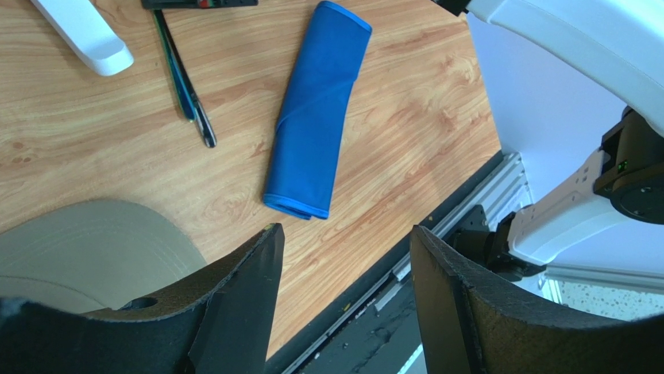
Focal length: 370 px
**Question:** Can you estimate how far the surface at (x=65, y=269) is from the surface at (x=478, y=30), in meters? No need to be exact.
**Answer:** ~0.72 meters

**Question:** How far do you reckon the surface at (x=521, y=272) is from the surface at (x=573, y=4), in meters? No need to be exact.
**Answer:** Close to 0.40 meters.

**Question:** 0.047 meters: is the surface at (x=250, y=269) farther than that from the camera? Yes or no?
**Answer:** yes

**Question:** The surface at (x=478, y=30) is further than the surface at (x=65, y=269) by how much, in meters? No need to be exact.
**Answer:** 0.42 meters behind.

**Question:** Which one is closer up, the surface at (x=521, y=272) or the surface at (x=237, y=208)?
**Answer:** I'd say the surface at (x=237, y=208).

